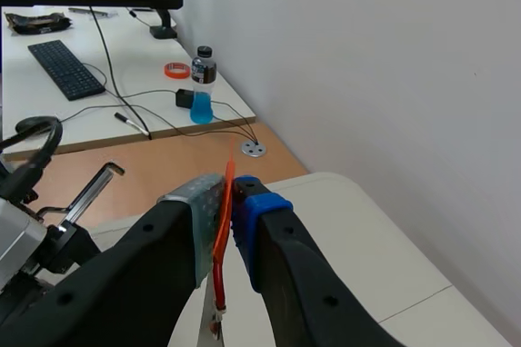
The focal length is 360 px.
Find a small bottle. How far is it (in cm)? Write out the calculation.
Position in the image: (205, 73)
Endpoints: (203, 123), (204, 46)
Apparent span = sqrt((204 - 203)**2 + (123 - 46)**2) = 77 px
Physical span ~ 22.0 cm
Depth = focal length * physical span / apparent span = 360 * 22.0 / 77 = 102.9 cm
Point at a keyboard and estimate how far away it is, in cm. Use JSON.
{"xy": [71, 75], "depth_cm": 110.7}
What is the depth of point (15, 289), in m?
0.208
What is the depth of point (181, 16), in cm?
155.5
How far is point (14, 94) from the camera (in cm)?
100.9
